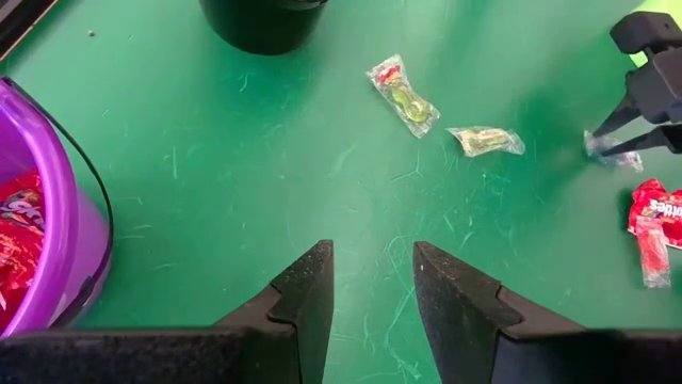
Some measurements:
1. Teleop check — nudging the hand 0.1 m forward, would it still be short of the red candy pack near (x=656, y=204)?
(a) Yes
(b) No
(a)
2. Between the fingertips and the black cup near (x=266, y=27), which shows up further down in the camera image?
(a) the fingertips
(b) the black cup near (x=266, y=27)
(a)
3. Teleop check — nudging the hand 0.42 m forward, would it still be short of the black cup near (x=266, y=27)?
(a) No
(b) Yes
(a)
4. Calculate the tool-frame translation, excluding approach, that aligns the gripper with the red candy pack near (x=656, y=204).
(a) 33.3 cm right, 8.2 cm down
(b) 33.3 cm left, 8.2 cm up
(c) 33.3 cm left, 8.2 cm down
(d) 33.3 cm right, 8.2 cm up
(a)
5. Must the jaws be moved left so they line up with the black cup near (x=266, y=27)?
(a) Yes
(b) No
(a)
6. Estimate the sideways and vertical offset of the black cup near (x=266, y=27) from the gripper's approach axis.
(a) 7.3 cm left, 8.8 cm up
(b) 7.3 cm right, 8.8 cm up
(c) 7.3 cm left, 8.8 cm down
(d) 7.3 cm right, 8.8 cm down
(a)
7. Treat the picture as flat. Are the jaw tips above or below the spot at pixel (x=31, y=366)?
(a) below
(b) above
(b)
